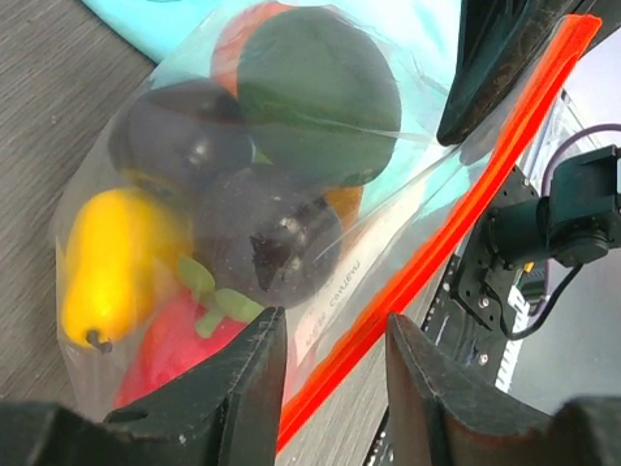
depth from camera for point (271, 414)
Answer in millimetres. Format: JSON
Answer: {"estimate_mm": 112}
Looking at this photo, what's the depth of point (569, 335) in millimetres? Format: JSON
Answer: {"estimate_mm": 586}
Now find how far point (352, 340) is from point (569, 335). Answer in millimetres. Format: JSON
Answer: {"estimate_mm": 537}
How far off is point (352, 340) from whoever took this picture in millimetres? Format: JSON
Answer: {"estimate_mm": 148}
